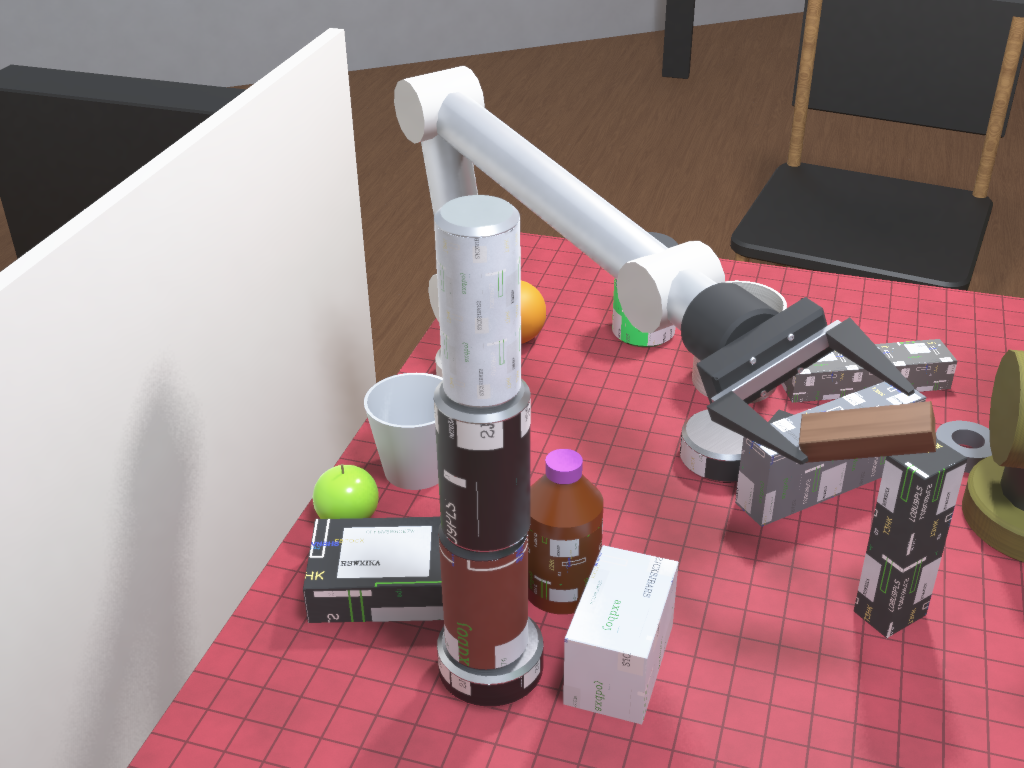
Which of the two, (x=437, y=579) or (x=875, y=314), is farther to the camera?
(x=875, y=314)

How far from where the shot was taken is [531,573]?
100.7 cm

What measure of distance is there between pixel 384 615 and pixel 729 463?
1.200 ft

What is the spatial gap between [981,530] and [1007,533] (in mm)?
29

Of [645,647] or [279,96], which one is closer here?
[645,647]

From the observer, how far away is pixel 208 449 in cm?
136.0

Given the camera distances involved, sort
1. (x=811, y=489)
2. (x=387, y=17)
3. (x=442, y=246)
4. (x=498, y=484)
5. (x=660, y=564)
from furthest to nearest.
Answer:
(x=387, y=17) > (x=811, y=489) > (x=660, y=564) > (x=498, y=484) > (x=442, y=246)

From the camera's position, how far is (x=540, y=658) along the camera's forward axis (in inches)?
36.91

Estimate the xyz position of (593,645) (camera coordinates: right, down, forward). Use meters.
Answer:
(0.061, 0.196, 0.887)

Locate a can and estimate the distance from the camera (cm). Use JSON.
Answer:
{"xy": [484, 471], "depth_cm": 80.4}

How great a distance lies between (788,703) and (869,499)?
277mm

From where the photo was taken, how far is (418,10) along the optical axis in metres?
4.332

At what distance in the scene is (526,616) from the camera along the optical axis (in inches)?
36.02

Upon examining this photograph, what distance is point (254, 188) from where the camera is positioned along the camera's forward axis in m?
1.367

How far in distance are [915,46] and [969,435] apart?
134.8cm

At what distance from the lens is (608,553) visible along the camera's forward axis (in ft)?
3.177

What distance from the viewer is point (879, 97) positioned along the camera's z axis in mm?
2381

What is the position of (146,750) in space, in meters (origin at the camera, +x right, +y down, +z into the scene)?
(-0.278, 0.279, 0.903)
